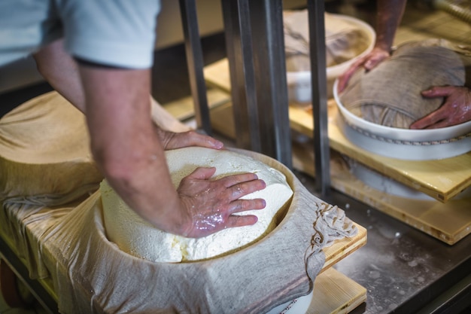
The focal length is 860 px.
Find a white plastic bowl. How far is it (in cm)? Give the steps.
Position in the image: (332, 71)
Endpoints: (290, 99), (372, 28)
Apparent size = sqrt((372 - 290)^2 + (99 - 28)^2) = 108 px
Real size: about 34.2 cm
Distance from the camera = focal length * real size / apparent size = 860 * 34.2 / 108 = 272.3 cm
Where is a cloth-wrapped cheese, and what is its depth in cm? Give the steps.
Position in the image: (208, 245)
Endpoints: (107, 236), (288, 184)
Apparent size = sqrt((288 - 107)^2 + (236 - 184)^2) = 188 px
Real size: about 42.1 cm
Distance from the camera = focal length * real size / apparent size = 860 * 42.1 / 188 = 192.6 cm
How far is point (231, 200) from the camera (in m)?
1.87
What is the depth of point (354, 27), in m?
2.80
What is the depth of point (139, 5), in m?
1.49
